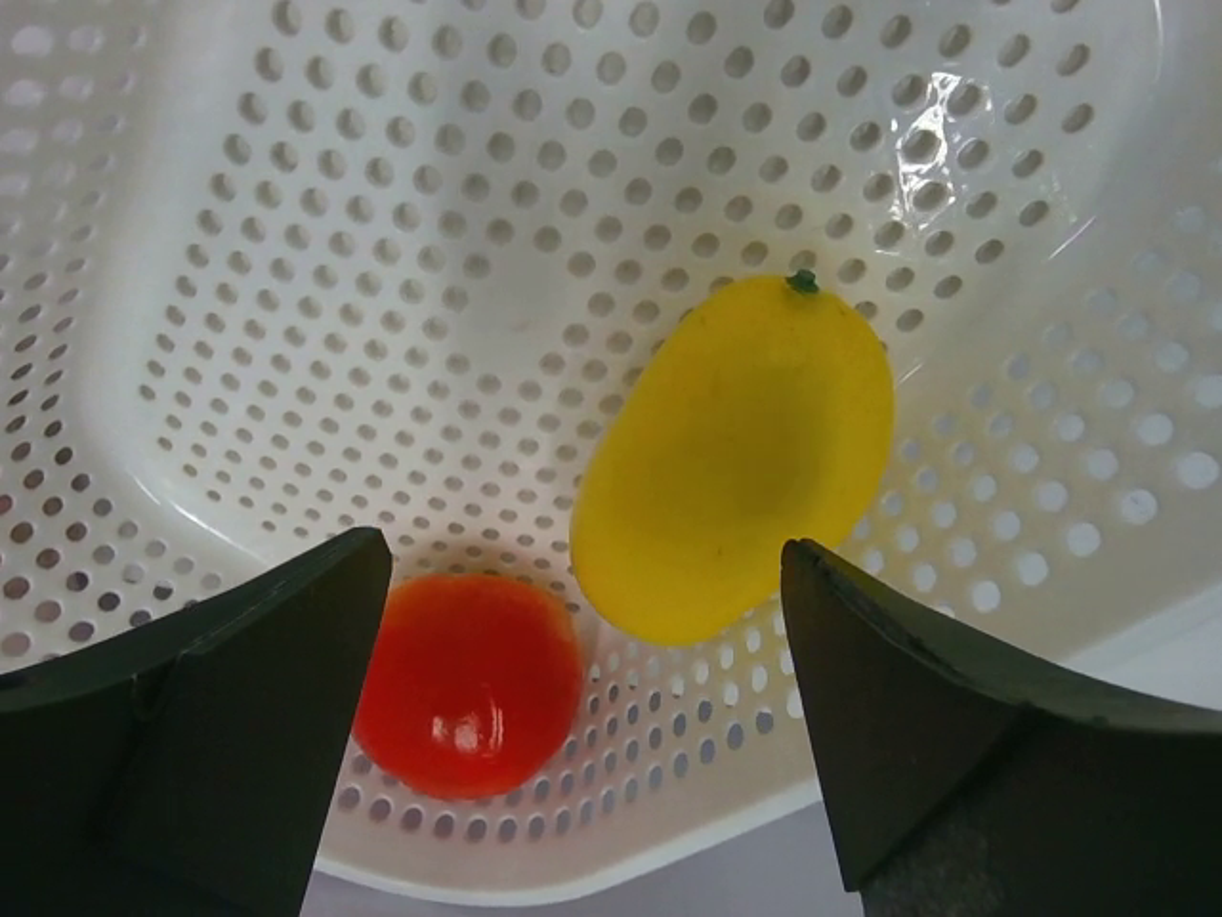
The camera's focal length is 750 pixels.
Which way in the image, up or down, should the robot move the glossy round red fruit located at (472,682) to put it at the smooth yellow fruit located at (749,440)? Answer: up
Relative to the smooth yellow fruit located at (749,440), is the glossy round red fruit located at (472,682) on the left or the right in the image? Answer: left
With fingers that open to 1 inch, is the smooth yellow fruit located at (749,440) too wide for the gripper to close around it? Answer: yes
